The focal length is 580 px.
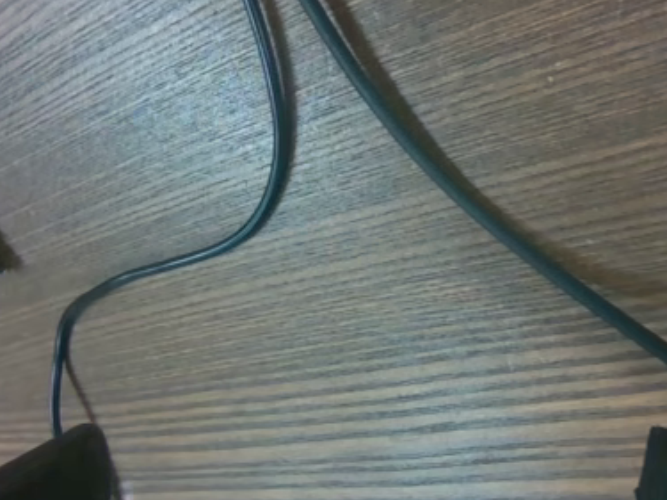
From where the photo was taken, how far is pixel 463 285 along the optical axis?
147 mm

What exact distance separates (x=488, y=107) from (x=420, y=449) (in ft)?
0.332

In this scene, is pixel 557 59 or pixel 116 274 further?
pixel 116 274

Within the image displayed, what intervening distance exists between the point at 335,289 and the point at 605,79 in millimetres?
88

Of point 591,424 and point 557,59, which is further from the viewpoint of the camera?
point 591,424

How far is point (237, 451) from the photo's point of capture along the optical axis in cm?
20.7

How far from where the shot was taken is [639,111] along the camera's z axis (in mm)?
116

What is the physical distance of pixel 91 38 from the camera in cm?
17.4

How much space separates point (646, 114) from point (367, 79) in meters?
0.064

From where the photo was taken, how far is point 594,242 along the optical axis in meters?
0.129

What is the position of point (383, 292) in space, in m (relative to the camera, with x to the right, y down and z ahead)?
(0.014, 0.012, 0.159)

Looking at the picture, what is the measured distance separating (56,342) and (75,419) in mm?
37

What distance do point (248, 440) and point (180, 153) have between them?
0.325ft

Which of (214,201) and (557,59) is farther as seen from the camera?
(214,201)

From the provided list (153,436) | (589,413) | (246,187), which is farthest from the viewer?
(153,436)

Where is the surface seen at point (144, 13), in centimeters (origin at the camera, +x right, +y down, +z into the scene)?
(-5.1, -6.5, 16.3)

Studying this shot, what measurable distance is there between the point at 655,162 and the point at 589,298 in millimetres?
34

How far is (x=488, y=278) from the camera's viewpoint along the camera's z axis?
143 mm

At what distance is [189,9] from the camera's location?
156 mm

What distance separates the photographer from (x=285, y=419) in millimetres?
191

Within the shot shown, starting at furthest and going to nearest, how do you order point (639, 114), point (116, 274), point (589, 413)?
point (116, 274)
point (589, 413)
point (639, 114)

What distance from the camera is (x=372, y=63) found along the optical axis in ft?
0.455

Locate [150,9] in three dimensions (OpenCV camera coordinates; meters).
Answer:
(-0.050, -0.066, 0.161)
